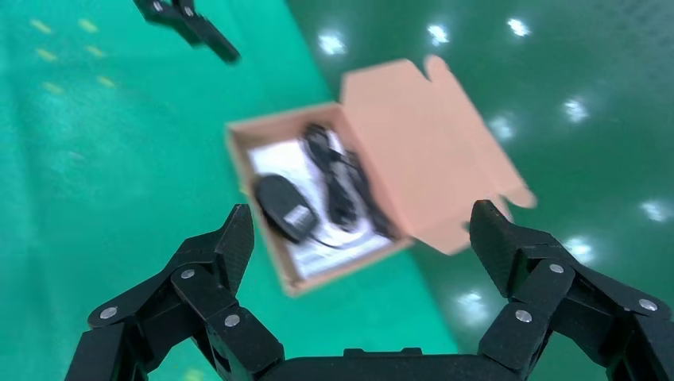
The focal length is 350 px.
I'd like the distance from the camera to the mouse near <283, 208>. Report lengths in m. About 0.471 metres
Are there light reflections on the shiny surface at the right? Yes, several bright spots.
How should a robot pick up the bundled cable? Grip the bundle gently around its middle and lift slowly so that it doesn't snag on anything attached to it.
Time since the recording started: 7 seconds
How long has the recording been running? The recording has been running for 7 seconds.
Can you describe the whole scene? An open cardboard box holding a dark rounded device, a bundled black cable and some white paper sits on a green surface. Black gripper fingers reach in from the bottom corners, and another dark mechanical part shows at the top. The darker green area on the right is shiny and reflects bright lights.
